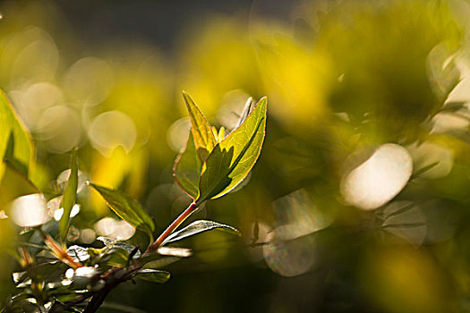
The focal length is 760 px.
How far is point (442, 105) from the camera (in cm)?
31.0
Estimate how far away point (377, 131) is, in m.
0.314
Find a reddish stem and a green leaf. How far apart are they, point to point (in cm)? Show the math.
Reddish stem: pixel (173, 226), depth ≈ 21.1 cm
Green leaf: pixel (234, 156), depth ≈ 20.8 cm
Offset in the image plane ≈ 2.6 cm
Depth offset = 21.1 - 20.8 = 0.3 cm
Straight-line distance = √(offset in the image plane² + depth offset²) = √(2.6² + 0.3²) = 2.6 cm
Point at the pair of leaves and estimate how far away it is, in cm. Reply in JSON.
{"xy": [219, 156], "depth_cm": 20.7}
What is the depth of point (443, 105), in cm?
31.1
